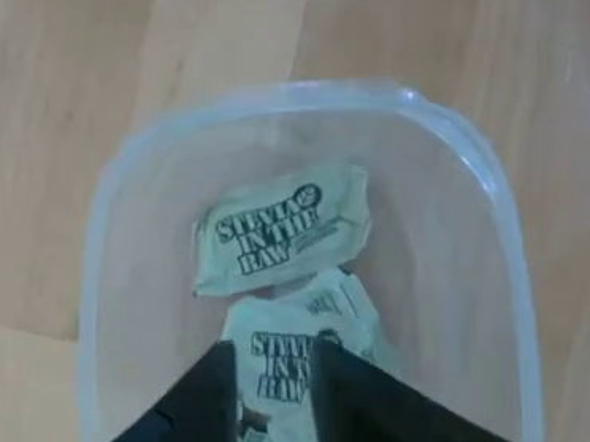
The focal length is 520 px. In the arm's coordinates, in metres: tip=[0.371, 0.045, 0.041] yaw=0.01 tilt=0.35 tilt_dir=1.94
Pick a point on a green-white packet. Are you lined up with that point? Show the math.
Green-white packet: at (283, 228)
Going straight down, the gripper lands at: (274, 330)
Offset right in the image ≈ 0.002 m
Offset up in the image ≈ 0.029 m
Image right, in the arm's axes = (cos(yaw), sin(yaw)) = (cos(0.01), sin(0.01)) = (1.000, 0.010)
Image up, in the arm's axes = (-sin(yaw), cos(yaw)) = (-0.010, 1.000)
Move = offset right · image right + offset up · image up = 0.002 · (1.000, 0.010) + 0.029 · (-0.010, 1.000) = (0.002, 0.029) m
Target = tip + move = (0.371, 0.045) + (0.002, 0.029) = (0.373, 0.074) m
Distance to move = √(0.002² + 0.029²) = 0.029 m
Lined up (within 0.02 m)? 0.029 ≥ 0.02, so no
